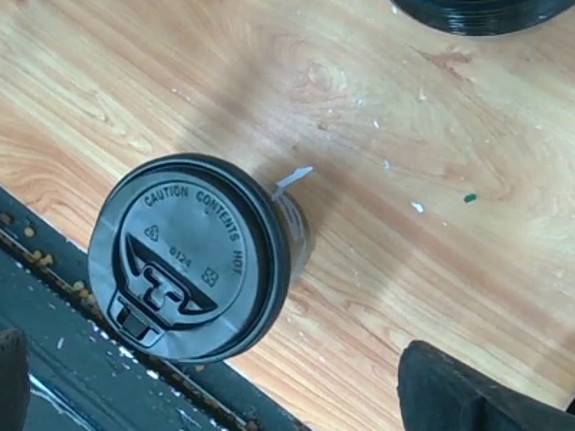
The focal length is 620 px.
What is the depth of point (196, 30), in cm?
34.0
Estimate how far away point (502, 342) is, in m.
0.30
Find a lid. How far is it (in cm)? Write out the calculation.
Location: (190, 242)
Endpoints: (159, 355), (223, 161)
Apparent size = √((223 − 159)² + (355 − 161)²) = 204 px
True size ≈ 8.3 cm
Distance = focal length × true size ÷ apparent size = 620 × 8.3 ÷ 204 = 25.2 cm
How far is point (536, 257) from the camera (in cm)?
29.3
